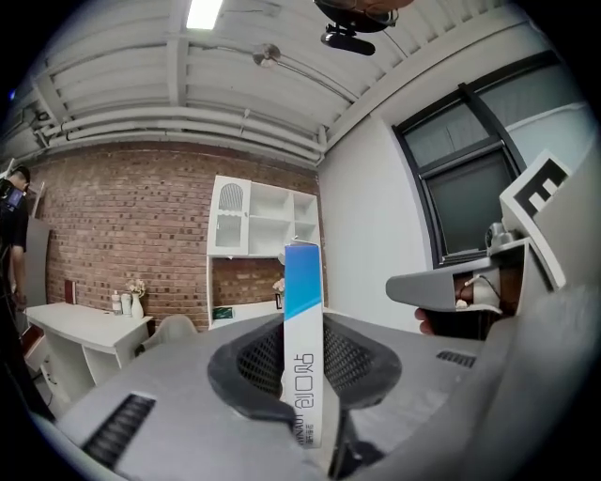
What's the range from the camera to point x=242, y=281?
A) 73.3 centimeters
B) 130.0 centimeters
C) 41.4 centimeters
B)
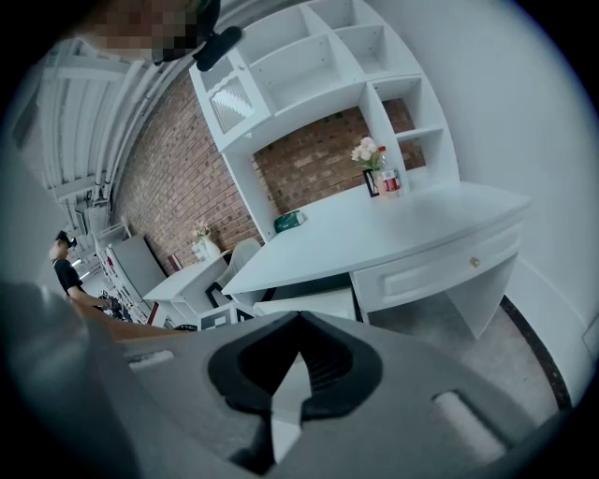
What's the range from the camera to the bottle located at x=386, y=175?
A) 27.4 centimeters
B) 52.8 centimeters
B)
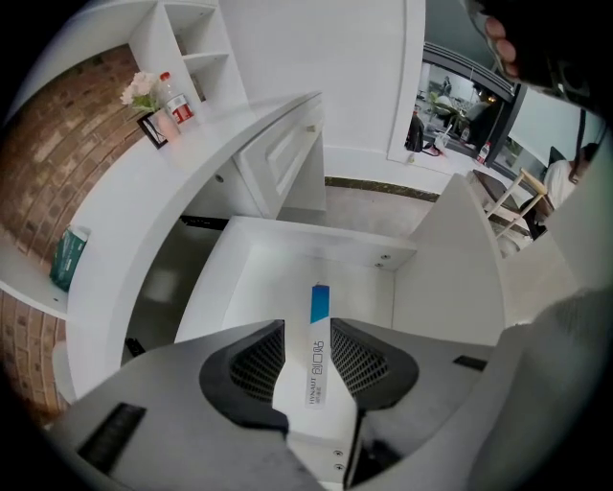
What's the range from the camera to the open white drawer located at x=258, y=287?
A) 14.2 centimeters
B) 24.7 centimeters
B)
